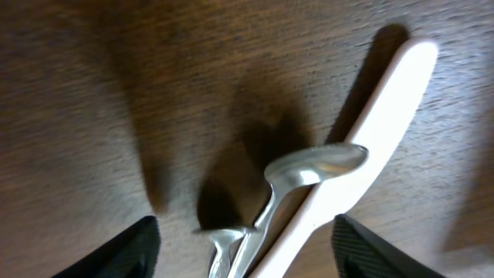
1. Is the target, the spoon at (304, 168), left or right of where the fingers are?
right
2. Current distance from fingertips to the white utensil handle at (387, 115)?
6.5 centimetres
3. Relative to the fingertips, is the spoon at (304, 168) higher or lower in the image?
higher
